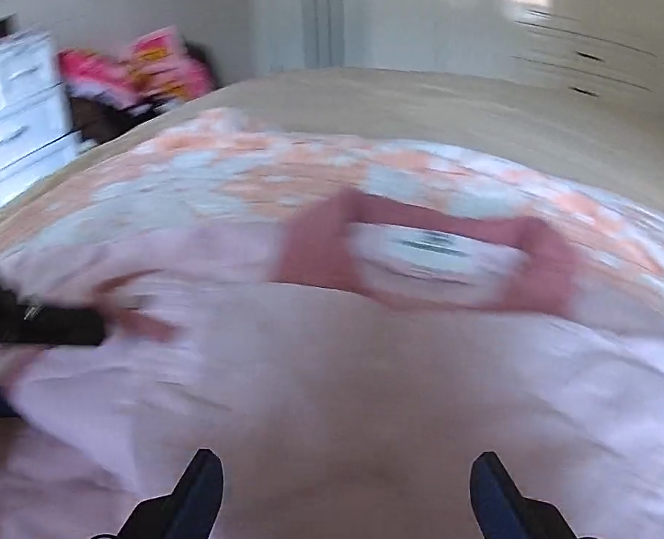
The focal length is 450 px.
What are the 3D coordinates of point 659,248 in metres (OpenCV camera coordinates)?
(0.341, -0.037, 0.385)

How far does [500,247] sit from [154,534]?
33.1 cm

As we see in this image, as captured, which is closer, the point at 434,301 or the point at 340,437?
the point at 340,437

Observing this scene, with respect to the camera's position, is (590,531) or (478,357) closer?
(590,531)

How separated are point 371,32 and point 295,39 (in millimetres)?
910

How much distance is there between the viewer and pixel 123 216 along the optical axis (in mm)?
482

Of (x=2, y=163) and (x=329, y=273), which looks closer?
(x=329, y=273)

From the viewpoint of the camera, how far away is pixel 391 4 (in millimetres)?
2176

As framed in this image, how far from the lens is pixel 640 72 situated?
183.1cm

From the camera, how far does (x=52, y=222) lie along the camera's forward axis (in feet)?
1.603

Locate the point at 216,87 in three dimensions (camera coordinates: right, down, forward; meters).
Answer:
(-0.596, -0.967, 2.177)

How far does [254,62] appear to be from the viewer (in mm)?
3139

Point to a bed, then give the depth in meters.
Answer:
(424,106), 0.928 meters

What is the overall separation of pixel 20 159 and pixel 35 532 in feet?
4.811

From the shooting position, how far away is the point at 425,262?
0.336 meters

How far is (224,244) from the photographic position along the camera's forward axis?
1.164 ft

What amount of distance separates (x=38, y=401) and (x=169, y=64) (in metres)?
2.119

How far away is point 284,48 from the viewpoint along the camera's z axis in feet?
10.041
